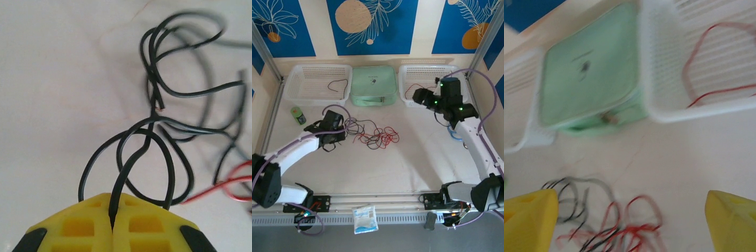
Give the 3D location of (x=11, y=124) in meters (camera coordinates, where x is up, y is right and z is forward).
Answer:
(0.001, -0.083, 0.148)

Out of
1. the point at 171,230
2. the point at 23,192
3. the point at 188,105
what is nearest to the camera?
the point at 171,230

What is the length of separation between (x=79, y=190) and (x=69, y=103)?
66 millimetres

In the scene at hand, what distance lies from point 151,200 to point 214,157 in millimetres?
64

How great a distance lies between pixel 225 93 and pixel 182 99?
40 millimetres

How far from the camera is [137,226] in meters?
0.073

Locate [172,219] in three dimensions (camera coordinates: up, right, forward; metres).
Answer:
(-0.030, 0.015, 0.069)

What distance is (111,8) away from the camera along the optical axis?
0.548 ft

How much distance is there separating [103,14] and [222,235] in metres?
0.203

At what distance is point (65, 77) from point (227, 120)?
5.41 inches

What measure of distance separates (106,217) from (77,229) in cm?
1.2

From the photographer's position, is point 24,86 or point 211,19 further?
point 211,19

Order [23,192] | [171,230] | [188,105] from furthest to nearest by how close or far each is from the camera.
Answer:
[188,105], [23,192], [171,230]

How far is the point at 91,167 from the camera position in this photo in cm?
15.8

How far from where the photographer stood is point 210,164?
0.587 ft

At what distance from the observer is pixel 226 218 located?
0.180 metres

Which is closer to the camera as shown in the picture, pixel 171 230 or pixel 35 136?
pixel 171 230

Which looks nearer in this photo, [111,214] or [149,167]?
[111,214]

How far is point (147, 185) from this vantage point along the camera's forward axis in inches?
6.58

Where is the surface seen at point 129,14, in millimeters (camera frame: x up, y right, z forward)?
(90, 2, 170)

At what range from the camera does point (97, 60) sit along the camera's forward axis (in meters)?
0.163

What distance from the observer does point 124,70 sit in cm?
16.7

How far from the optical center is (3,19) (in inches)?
5.88
